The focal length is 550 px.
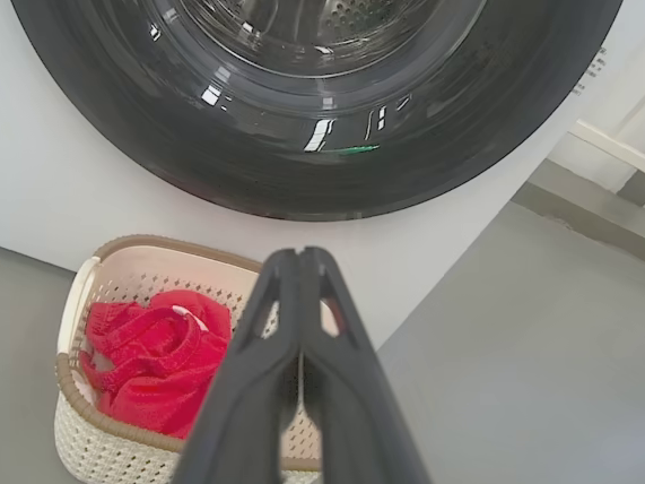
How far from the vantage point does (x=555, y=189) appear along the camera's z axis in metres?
1.59

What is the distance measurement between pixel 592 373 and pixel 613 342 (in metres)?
0.18

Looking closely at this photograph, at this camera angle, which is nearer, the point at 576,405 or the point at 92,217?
the point at 92,217

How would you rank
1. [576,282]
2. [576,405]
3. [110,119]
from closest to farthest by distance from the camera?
1. [110,119]
2. [576,405]
3. [576,282]

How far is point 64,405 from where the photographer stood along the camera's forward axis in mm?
435

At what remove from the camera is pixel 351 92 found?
0.53 metres

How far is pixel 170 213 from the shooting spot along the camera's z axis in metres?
0.59

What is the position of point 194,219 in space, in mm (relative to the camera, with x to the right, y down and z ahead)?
(-139, -23, 598)

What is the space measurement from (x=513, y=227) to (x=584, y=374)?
0.46m

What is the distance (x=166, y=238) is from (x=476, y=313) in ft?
2.14

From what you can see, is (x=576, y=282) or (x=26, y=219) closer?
(x=26, y=219)

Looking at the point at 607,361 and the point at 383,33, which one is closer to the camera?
the point at 383,33

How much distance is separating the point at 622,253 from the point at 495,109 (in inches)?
55.70

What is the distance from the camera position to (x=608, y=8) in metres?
0.42

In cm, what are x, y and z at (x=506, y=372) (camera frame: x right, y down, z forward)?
(31.5, 22.3, 95.9)

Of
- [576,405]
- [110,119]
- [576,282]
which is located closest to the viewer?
[110,119]

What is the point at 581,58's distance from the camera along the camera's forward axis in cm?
44.1

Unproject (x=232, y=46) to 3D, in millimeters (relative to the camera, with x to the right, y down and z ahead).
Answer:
(-86, -187, 516)

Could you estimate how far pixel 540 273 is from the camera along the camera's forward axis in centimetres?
130.9

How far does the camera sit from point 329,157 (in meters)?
0.52

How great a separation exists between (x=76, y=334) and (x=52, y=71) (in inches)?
9.05

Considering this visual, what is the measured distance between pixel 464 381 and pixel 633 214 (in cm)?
121.2

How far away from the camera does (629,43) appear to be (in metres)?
0.48
